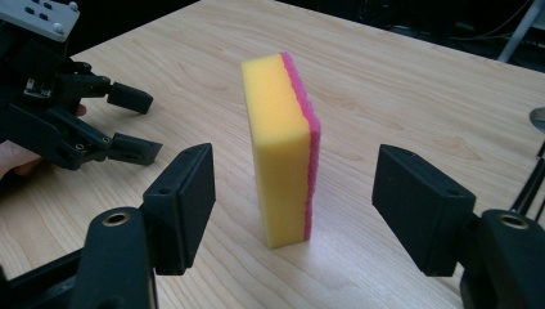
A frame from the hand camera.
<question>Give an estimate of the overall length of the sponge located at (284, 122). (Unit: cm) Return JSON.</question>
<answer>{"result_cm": 12.2}</answer>
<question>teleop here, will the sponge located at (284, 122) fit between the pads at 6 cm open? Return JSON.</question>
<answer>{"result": true}</answer>
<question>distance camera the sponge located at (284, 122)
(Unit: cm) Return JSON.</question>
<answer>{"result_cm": 12.2}</answer>
